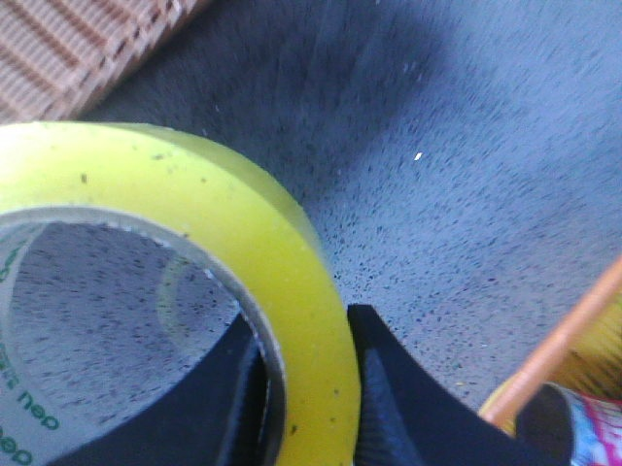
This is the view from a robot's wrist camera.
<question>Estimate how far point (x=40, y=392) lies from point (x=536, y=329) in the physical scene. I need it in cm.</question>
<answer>Best guess: 25.4 cm.</answer>
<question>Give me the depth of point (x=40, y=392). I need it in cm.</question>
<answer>Around 14.2 cm.</answer>
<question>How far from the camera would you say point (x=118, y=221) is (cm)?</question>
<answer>Maybe 8.3 cm.</answer>
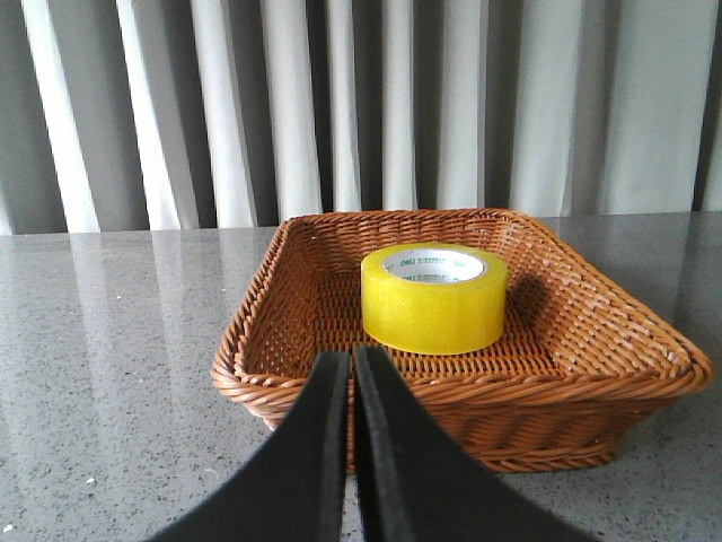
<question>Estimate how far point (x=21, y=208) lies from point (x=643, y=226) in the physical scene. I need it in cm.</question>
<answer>Best guess: 85.4 cm.</answer>
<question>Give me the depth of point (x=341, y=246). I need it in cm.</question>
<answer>Around 56.0 cm.</answer>
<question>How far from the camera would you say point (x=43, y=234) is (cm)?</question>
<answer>Maybe 80.8 cm.</answer>
